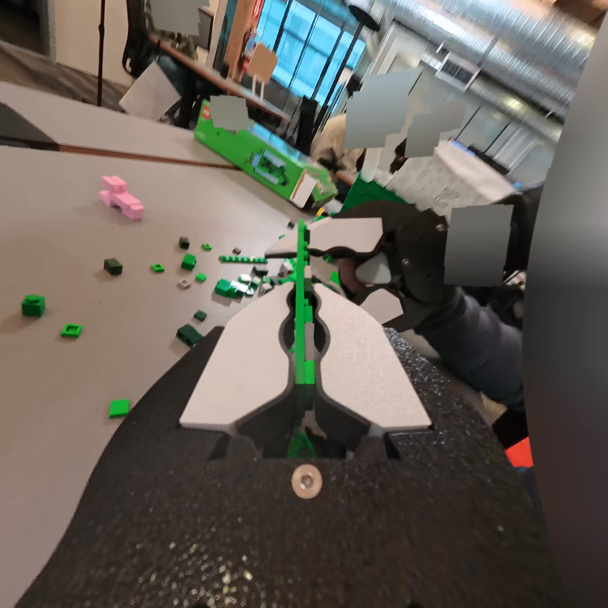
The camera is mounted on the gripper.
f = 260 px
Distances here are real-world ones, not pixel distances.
The distance from the spot at pixel (588,5) to the spot at pixel (402,359) is 594 cm.
In camera coordinates, the spot at pixel (459,64) has a depth of 475 cm.
A straight line from the spot at pixel (433,321) to the spot at pixel (422,317) would be 10 cm long.
Of the spot at pixel (402,359) and the spot at pixel (588,5), the more distant from the viewpoint is the spot at pixel (588,5).
